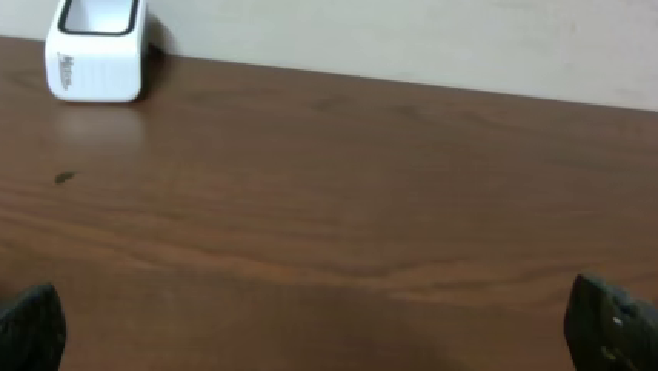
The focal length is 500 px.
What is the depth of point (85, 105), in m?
0.484
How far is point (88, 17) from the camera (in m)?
0.493
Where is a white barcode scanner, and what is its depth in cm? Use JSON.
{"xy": [93, 45], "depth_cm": 46.7}
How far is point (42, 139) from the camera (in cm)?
42.7
